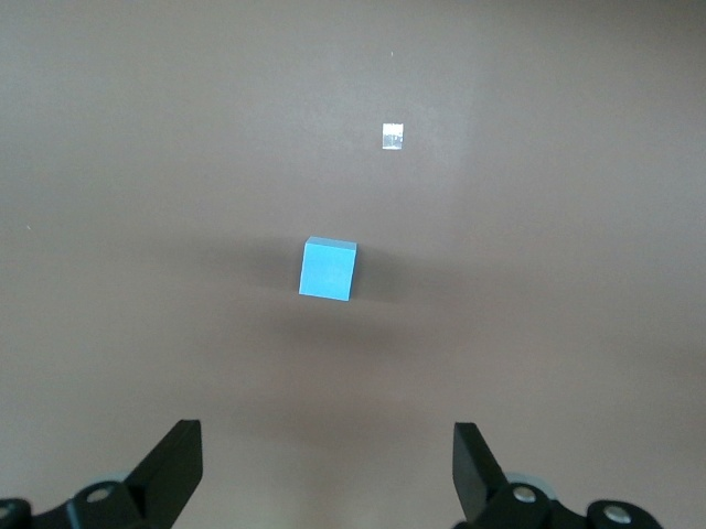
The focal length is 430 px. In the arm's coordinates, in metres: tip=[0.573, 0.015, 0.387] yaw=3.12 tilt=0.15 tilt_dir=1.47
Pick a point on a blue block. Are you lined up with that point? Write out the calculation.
Blue block: pixel (329, 259)
Spot straight below the gripper: (350, 253)
Gap right in the image ≈ -0.025 m
Gap up in the image ≈ -0.008 m
Image right, in the arm's axes = (cos(yaw), sin(yaw)) = (cos(3.12), sin(3.12)) = (-1.000, 0.022)
Image up, in the arm's axes = (-sin(yaw), cos(yaw)) = (-0.022, -1.000)
Move = gap right × image right + gap up × image up = -0.025 × (-1.000, 0.022) + (-0.008) × (-0.022, -1.000) = (0.025, 0.007) m
Target = tip + move = (0.573, 0.015) + (0.025, 0.007) = (0.598, 0.022) m
Distance to move = √(0.025² + 0.007²) = 0.026 m
Lined up (within 0.02 m)? 0.026 ≥ 0.02, so no
